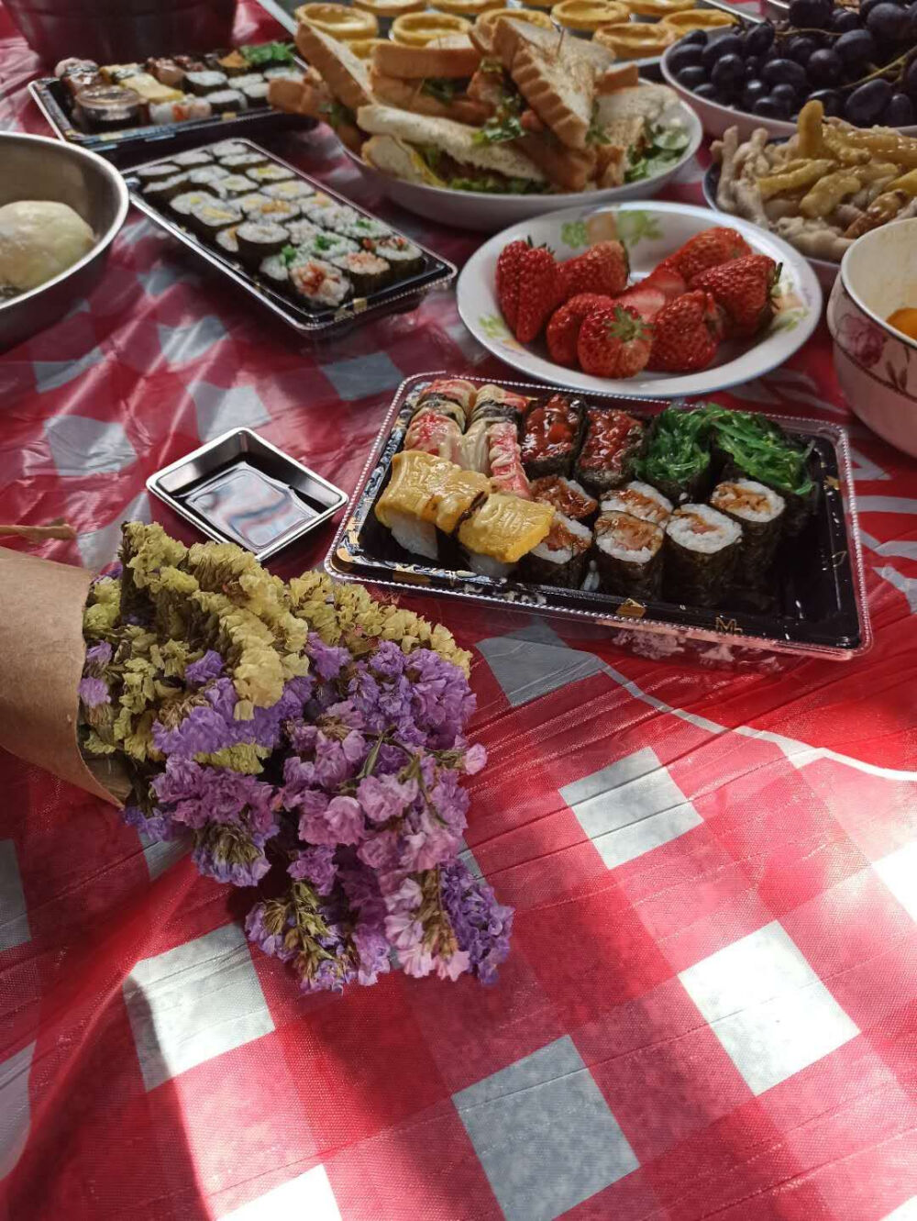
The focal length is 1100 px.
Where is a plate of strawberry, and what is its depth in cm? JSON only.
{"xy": [640, 299], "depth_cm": 58.5}
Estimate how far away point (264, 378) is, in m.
0.589
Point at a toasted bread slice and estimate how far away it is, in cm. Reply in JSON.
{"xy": [447, 142], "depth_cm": 67.7}
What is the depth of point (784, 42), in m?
0.755
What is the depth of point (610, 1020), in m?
0.367
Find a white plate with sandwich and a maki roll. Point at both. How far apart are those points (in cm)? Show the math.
White plate with sandwich: at (494, 125), depth ≈ 68.6 cm
Maki roll: at (752, 525), depth ≈ 45.8 cm
Difference in the image plane ≈ 28.5 cm
Depth difference = 68.6 − 45.8 = 22.8 cm
Distance = √(difference in the image plane² + depth difference²) = √(28.5² + 22.8²) = 36.5 cm
